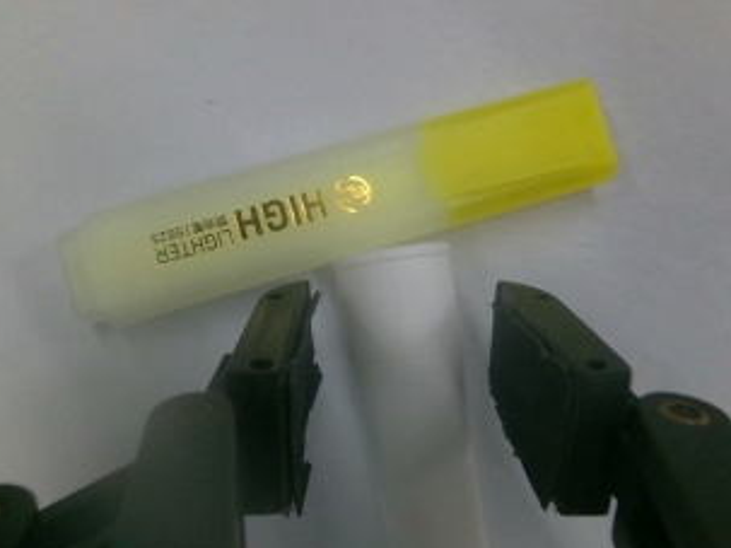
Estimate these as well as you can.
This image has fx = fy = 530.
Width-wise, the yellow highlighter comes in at 2.3cm.
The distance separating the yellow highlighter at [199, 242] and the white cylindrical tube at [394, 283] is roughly 4.4cm.
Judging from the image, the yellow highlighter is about 11.8cm long.
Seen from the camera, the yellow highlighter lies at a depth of 10.8cm.
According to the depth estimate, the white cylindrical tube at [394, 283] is 8.8cm from the camera.
